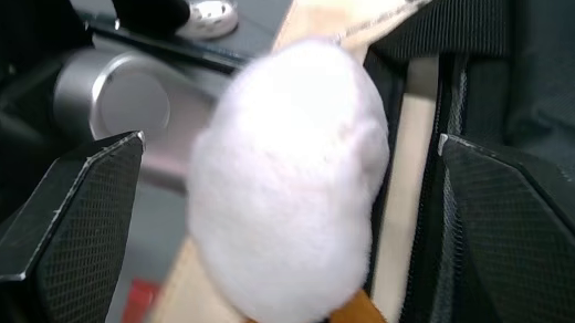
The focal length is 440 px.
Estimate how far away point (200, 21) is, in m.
1.037
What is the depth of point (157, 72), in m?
0.327
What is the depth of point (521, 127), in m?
0.130
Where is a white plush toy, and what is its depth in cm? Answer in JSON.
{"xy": [289, 166], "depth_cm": 10.6}
